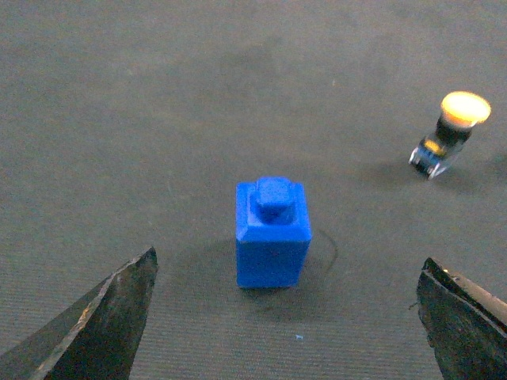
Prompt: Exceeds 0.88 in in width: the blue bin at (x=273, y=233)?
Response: yes

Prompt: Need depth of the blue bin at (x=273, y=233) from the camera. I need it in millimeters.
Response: about 190 mm

